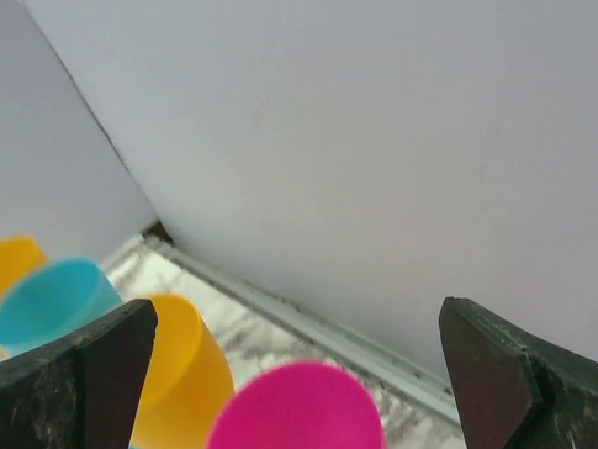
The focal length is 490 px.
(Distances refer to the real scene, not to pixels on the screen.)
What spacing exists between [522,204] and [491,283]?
0.238 ft

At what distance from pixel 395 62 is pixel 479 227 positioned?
10.6 centimetres

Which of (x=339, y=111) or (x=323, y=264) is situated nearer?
(x=339, y=111)

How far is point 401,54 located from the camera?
24.4 centimetres

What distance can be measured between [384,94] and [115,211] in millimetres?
491

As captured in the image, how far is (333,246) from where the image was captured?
414 millimetres

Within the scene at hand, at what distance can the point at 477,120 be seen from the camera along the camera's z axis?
0.24 metres

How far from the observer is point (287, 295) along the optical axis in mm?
543

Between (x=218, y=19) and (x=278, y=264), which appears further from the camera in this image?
(x=278, y=264)

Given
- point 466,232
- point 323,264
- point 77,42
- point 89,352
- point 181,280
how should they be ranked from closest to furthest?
point 89,352
point 466,232
point 323,264
point 77,42
point 181,280

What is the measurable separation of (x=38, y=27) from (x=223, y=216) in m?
0.28

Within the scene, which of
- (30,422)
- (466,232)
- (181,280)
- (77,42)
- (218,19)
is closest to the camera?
(30,422)

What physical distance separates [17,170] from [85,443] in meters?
0.55

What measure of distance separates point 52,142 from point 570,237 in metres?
0.56

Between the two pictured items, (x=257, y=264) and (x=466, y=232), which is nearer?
(x=466, y=232)

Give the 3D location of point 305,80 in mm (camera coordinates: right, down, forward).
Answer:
(4, -89, 307)

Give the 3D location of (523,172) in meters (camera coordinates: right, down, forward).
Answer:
(0.110, -0.026, 0.235)

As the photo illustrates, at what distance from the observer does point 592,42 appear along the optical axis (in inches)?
7.00

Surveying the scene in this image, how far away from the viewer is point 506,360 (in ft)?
0.32

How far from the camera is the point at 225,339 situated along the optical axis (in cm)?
47.9

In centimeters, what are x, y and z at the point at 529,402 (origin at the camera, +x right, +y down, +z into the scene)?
(4.3, 3.3, 8.6)

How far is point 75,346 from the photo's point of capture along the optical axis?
0.10 metres

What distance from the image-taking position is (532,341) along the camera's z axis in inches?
4.03
